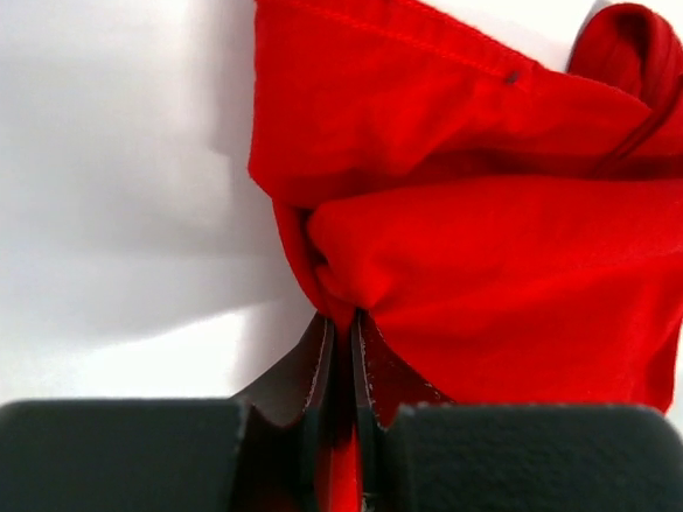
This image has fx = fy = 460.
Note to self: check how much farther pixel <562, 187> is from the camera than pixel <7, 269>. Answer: 1.7 inches.
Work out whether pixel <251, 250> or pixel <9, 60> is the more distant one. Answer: Pixel <251, 250>.
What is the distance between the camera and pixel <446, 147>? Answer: 5.9 inches.
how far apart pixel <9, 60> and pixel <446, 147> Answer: 4.7 inches.
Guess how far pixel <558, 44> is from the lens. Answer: 7.0 inches.
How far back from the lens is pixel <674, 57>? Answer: 7.1 inches.
